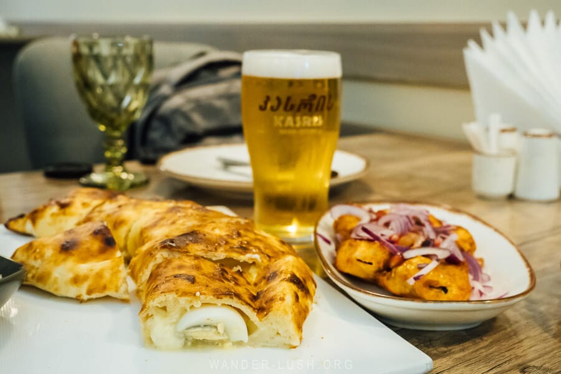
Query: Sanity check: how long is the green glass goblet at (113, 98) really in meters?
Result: 0.160 meters.
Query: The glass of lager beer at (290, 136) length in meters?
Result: 0.152 meters.
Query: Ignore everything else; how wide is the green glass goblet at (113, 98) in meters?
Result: 0.068 meters.
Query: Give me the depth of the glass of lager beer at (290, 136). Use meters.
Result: 0.677 meters.
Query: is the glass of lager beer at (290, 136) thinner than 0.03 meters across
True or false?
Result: False.
